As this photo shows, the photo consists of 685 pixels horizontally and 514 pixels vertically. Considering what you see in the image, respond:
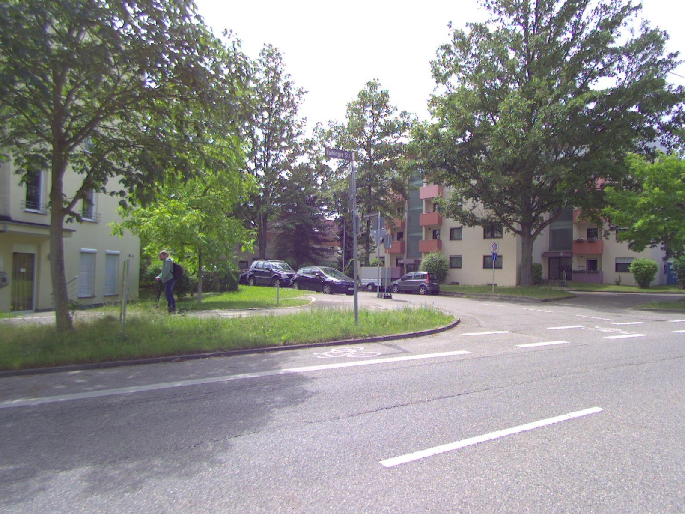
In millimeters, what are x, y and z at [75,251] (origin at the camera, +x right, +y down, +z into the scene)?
(-11486, -237, 18311)

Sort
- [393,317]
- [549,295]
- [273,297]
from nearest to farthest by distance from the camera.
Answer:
[393,317], [273,297], [549,295]

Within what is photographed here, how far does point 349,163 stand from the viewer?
10.1m

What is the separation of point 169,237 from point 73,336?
743cm

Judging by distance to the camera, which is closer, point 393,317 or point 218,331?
point 218,331

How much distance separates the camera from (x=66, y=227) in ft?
52.6

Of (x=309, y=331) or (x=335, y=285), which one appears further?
(x=335, y=285)

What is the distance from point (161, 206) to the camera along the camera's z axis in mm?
13090

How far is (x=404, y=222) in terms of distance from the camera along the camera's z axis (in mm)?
46756

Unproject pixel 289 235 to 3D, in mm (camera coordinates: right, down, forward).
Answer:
(-6682, -2546, 53128)

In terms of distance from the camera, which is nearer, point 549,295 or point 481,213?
point 549,295

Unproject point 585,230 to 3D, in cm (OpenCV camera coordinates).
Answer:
(2285, -236, 3930)

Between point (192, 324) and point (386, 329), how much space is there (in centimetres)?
425

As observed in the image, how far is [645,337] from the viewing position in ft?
32.4

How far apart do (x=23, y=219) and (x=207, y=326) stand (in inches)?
468

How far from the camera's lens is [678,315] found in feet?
48.6

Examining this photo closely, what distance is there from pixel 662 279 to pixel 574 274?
26.4 ft

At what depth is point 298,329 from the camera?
29.2ft

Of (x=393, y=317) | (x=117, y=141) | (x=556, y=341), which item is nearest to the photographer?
(x=117, y=141)

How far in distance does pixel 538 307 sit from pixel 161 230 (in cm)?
1410

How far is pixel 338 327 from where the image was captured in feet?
30.3

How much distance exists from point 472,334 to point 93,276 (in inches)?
678

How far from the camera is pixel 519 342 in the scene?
29.4 feet
